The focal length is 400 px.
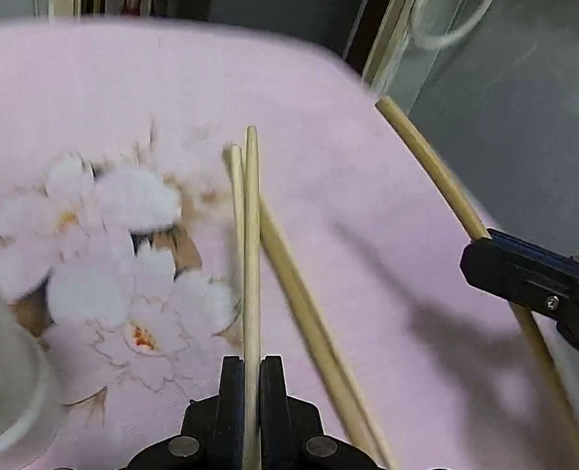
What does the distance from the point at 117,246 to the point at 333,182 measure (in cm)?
13.9

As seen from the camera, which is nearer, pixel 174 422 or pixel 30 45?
pixel 174 422

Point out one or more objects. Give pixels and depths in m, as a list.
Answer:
- pink cloth (116, 91): 0.254 m

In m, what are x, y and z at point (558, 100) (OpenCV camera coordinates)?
(0.520, -0.265, 0.600)

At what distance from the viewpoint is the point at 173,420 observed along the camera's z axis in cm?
12.5

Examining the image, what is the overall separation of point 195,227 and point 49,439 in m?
0.122

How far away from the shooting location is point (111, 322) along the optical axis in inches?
5.60

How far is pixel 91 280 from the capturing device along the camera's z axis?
152 millimetres

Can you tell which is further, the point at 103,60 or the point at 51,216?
the point at 103,60

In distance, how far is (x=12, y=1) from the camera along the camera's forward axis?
0.474 m

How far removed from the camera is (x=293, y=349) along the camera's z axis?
164 mm

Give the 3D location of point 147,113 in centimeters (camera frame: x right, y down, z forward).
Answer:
(-9.3, -8.3, 24.5)

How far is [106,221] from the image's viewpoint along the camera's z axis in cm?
17.6

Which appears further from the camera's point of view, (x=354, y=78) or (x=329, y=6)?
(x=329, y=6)

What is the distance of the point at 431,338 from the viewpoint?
0.609 feet

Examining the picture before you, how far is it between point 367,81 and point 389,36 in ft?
0.455

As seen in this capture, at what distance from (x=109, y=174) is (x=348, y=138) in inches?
6.96

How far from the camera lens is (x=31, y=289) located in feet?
0.462
